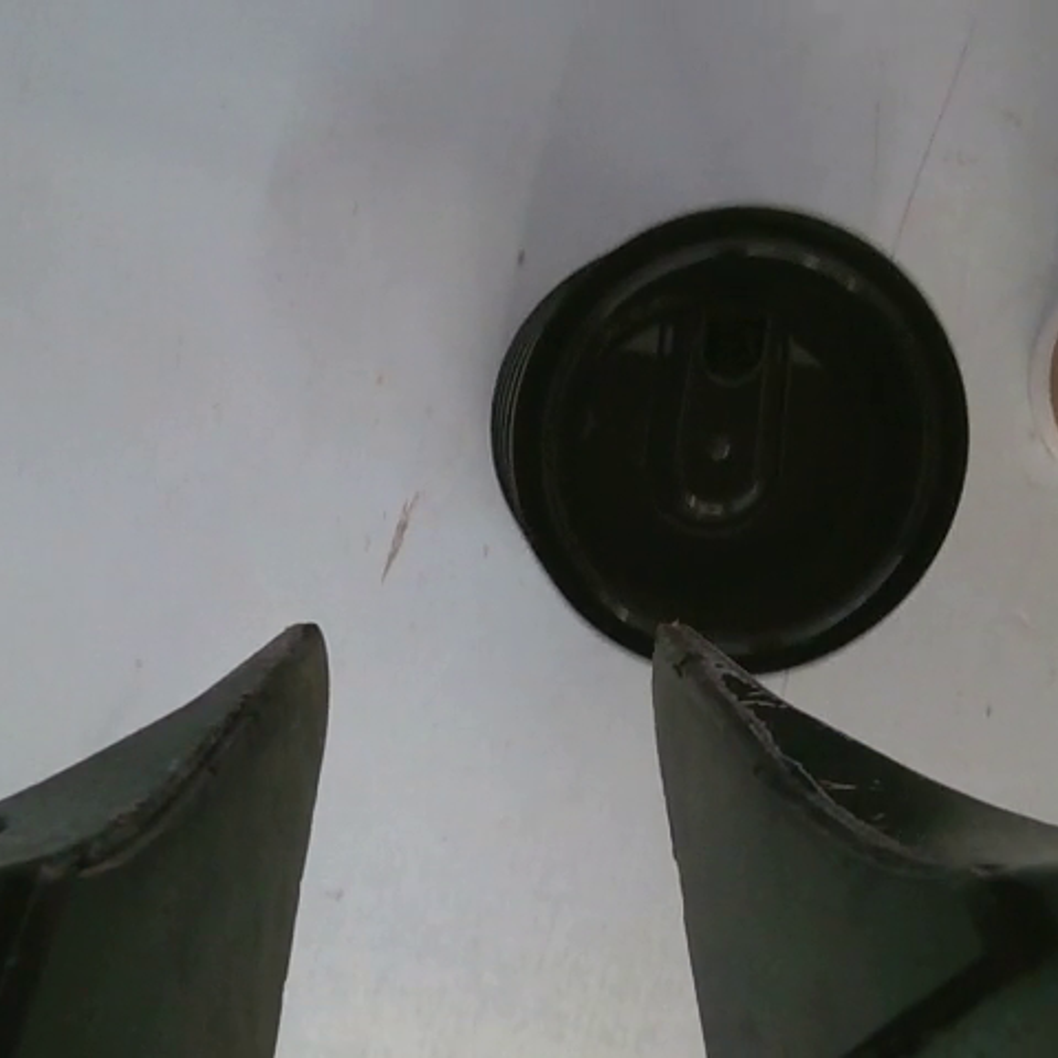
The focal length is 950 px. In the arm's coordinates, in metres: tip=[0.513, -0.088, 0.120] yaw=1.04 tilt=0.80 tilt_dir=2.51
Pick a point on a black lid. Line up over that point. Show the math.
Black lid: at (730, 402)
Spot straight below the gripper: (451, 567)
Gap right in the picture ≈ 0.058 m
Gap up in the picture ≈ 0.041 m
Picture right, in the arm's axes = (cos(yaw), sin(yaw)) = (cos(1.04), sin(1.04)) = (0.506, 0.862)
Picture up, in the arm's axes = (-sin(yaw), cos(yaw)) = (-0.862, 0.506)
Move = gap right · picture right + gap up · picture up = 0.058 · (0.506, 0.862) + 0.041 · (-0.862, 0.506) = (-0.006, 0.071) m
Goal = tip + move = (0.513, -0.088) + (-0.006, 0.071) = (0.507, -0.017) m
Length of the move = √((-0.006)² + 0.071²) = 0.071 m
Lined up before the move (within 0.02 m)? 0.071 ≥ 0.02, so no
